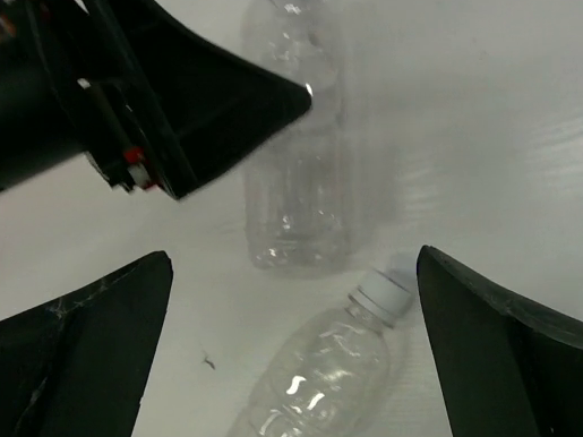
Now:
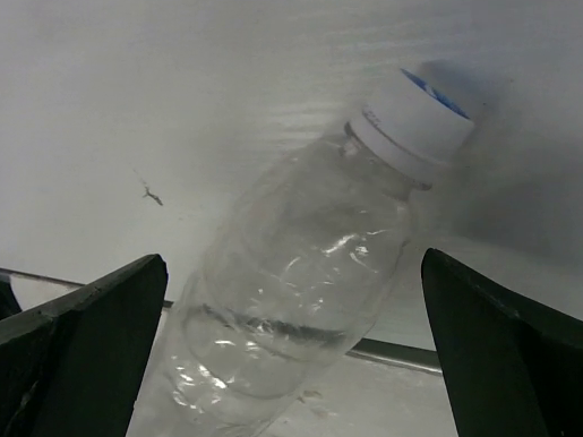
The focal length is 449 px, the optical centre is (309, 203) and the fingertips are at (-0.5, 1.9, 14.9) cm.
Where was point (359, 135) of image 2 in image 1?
[357, 300]
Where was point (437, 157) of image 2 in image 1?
[395, 311]
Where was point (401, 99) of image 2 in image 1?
[377, 282]
